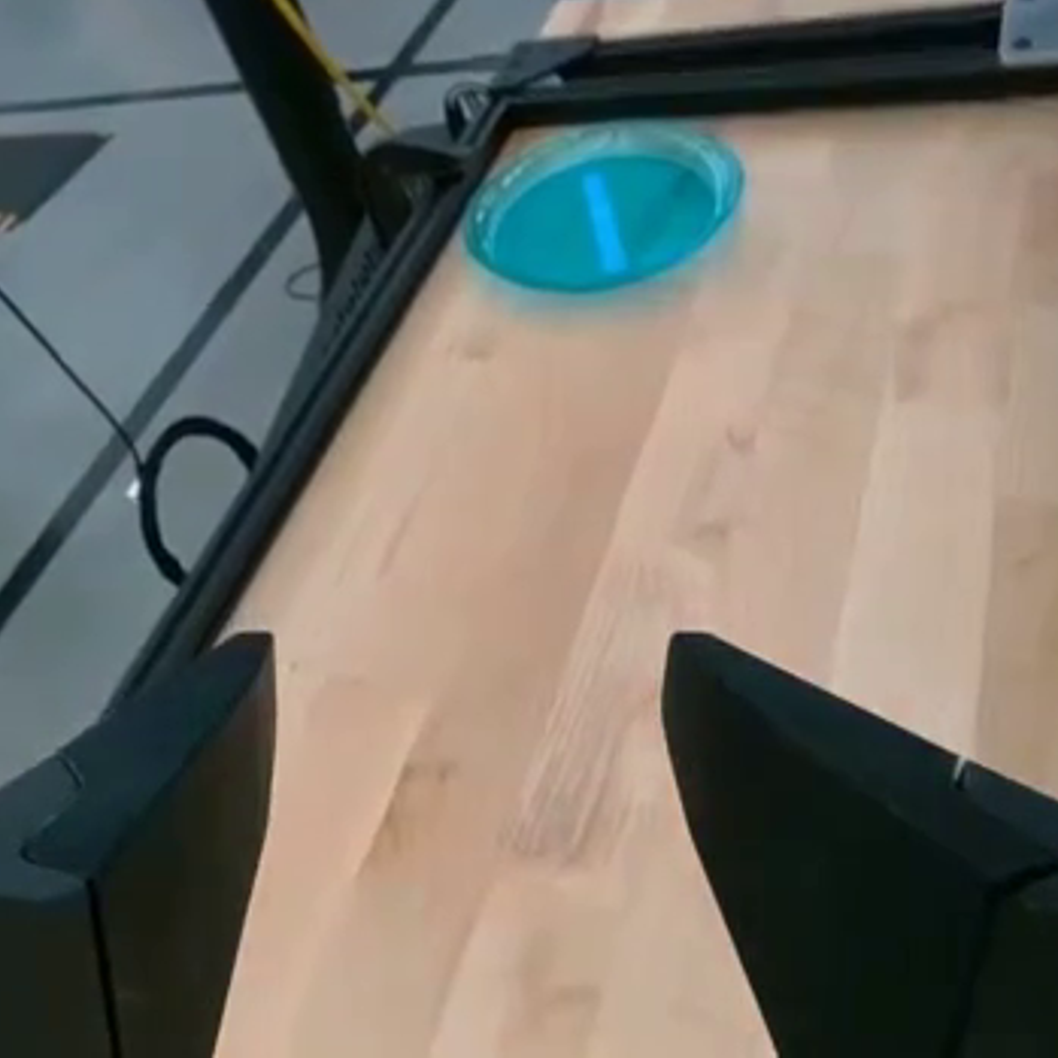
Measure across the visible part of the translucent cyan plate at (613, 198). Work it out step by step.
Real size ≈ 15.2 cm
Opposite edges: (471, 209), (732, 209)
Size in pixels = 732 − 471 = 261 px
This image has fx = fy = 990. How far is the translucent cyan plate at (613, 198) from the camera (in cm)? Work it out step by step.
Depth = focal length × real size ÷ size in pixels = 990 × 15.2 ÷ 261 = 57.7 cm
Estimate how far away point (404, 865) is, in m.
0.357
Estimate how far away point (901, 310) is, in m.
0.454
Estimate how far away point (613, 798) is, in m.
0.349
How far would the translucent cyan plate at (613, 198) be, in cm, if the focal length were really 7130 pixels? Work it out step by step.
Depth = focal length × real size ÷ size in pixels = 7130 × 15.2 ÷ 261 = 415.2 cm
